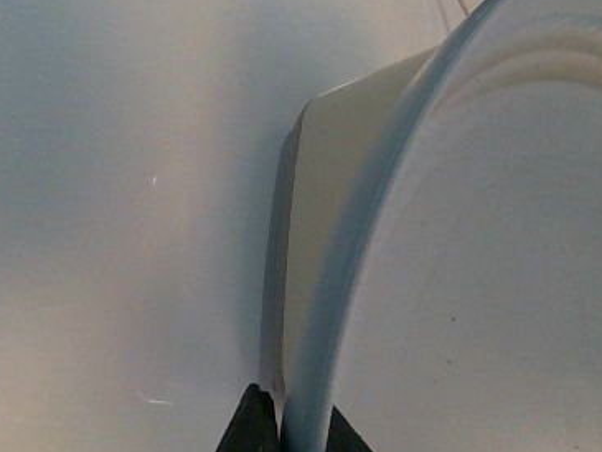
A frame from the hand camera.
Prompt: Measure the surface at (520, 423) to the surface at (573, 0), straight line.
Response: around 0.087 m

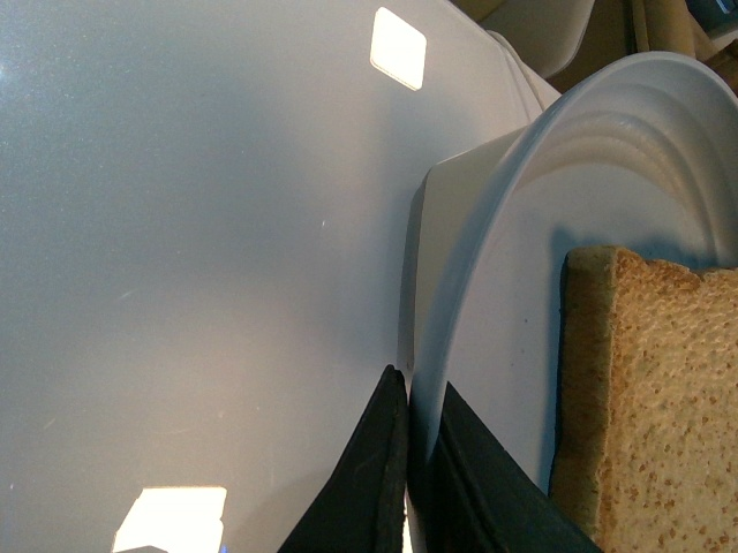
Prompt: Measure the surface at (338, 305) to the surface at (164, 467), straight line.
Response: around 0.181 m

